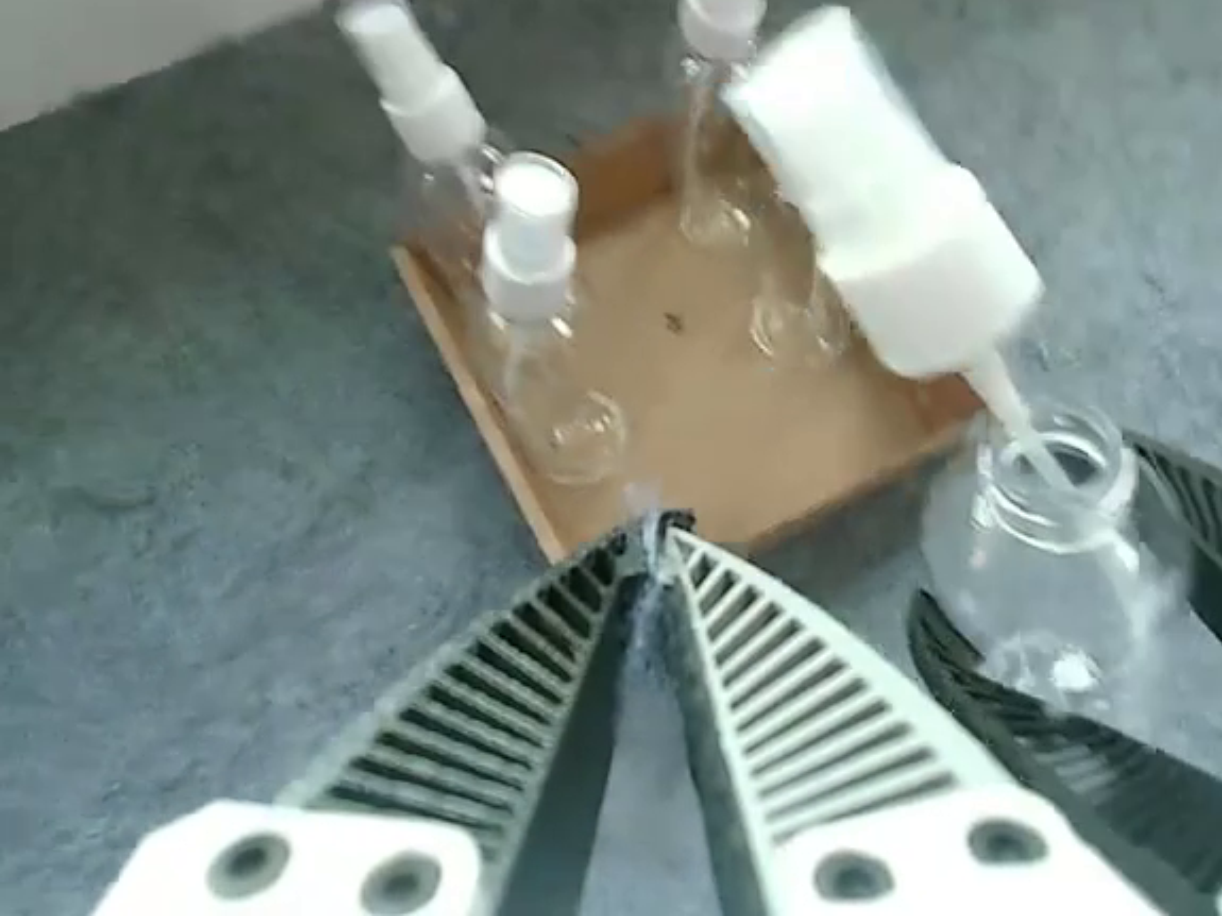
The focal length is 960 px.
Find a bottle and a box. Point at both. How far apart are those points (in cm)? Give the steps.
Bottle: pixel (568, 426), depth ≈ 35.5 cm
Box: pixel (749, 443), depth ≈ 35.1 cm
Difference across the image ≈ 6.7 cm
Depth difference = 35.5 - 35.1 = 0.4 cm
Straight-line distance = √(difference across the image² + depth difference²) = √(6.7² + 0.4²) = 6.7 cm
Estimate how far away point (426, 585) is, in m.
0.337
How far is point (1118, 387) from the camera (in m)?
0.356
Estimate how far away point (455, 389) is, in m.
0.365
